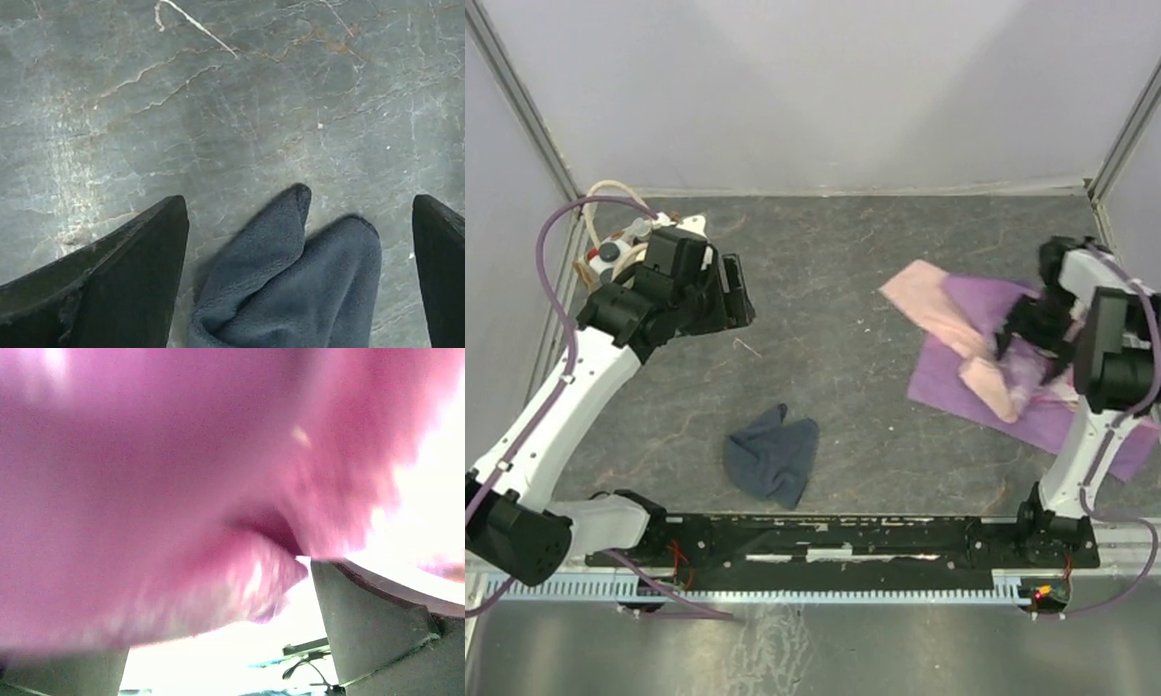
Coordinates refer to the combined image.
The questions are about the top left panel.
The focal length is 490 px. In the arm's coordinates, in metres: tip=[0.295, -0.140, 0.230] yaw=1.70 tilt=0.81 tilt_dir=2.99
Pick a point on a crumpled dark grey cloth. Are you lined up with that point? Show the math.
Crumpled dark grey cloth: pixel (286, 332)
Where the gripper would land, going straight down: (216, 137)
Offset right in the image ≈ 0.042 m
Offset up in the image ≈ -0.136 m
Image right, in the arm's axes = (cos(yaw), sin(yaw)) = (cos(1.70), sin(1.70)) = (-0.129, 0.992)
Image up, in the arm's axes = (-sin(yaw), cos(yaw)) = (-0.992, -0.129)
Move = offset right × image right + offset up × image up = 0.042 × (-0.129, 0.992) + (-0.136) × (-0.992, -0.129) = (0.129, 0.059) m
Goal = tip + move = (0.295, -0.140) + (0.129, 0.059) = (0.424, -0.081) m
Length of the move = √(0.129² + 0.059²) = 0.142 m
Lined up (within 0.02 m)? 0.142 ≥ 0.02, so no
